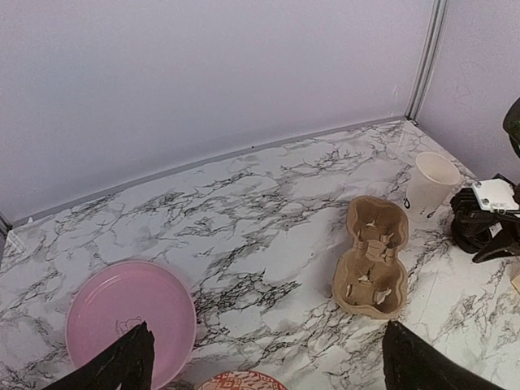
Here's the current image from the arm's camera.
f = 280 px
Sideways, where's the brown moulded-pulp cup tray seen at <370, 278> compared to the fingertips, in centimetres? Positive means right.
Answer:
15.7
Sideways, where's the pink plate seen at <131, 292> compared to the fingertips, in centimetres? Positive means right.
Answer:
-19.9
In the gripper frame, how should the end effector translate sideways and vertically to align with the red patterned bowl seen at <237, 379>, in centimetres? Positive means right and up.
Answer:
-3.1, -19.4
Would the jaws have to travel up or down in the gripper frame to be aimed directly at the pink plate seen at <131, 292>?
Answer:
down
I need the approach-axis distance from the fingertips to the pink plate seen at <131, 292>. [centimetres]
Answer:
20.5
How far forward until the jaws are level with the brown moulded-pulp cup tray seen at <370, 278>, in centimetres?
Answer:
23.6
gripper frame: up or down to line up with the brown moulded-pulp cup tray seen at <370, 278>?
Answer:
down
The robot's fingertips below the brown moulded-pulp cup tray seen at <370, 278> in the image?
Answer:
yes
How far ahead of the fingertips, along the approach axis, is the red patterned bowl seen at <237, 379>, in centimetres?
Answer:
8.7
